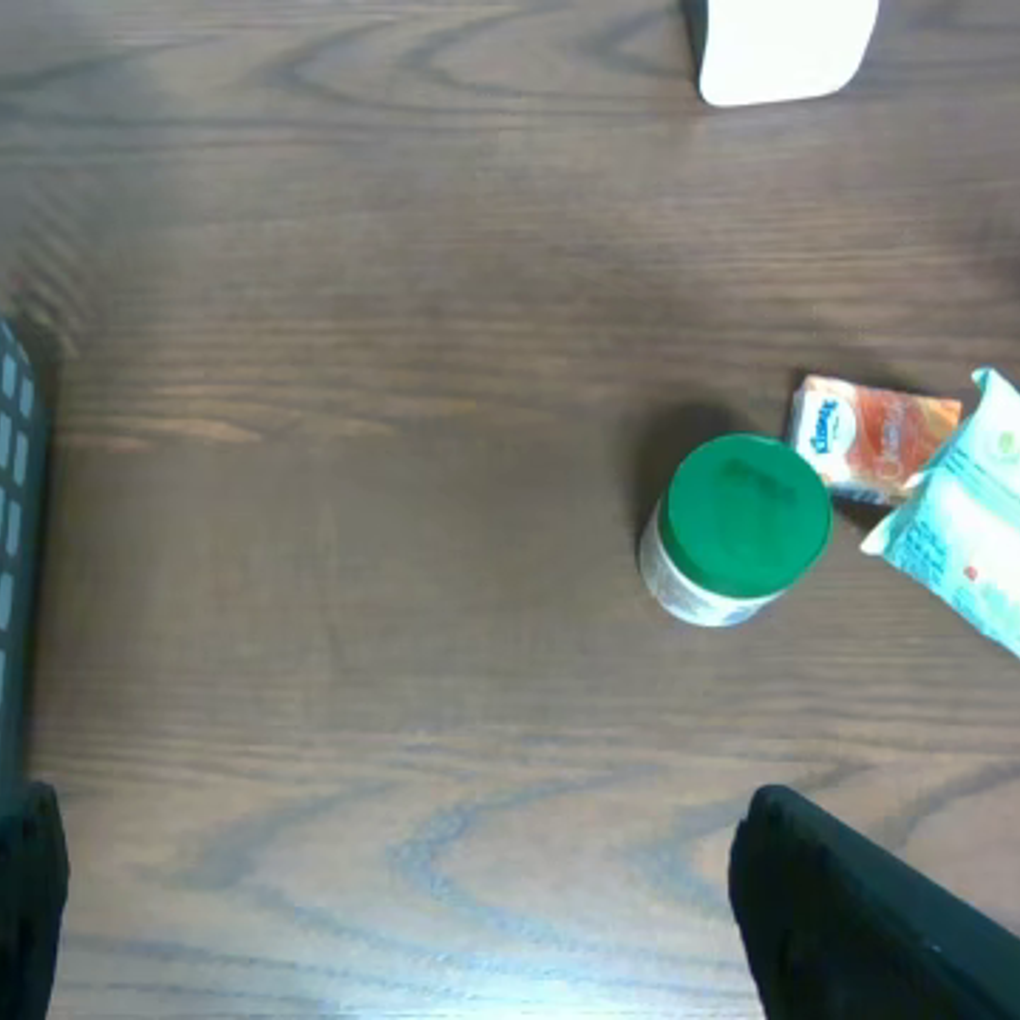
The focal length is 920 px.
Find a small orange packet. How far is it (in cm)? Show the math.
Location: (868, 434)
Edge pixels: (861, 501), (881, 389)
Apparent size = √((881 − 861)² + (501 − 389)²) = 114 px
Physical size ≈ 5.7 cm
Depth = focal length × physical size / apparent size = 920 × 5.7 / 114 = 46.0 cm
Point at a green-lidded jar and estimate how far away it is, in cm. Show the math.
Location: (740, 522)
Edge pixels: (676, 476), (786, 586)
Apparent size = √((786 − 676)² + (586 − 476)²) = 156 px
Physical size ≈ 6.1 cm
Depth = focal length × physical size / apparent size = 920 × 6.1 / 156 = 36.0 cm
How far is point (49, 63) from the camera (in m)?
0.593
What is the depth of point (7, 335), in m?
0.443
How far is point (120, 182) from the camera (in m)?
0.558
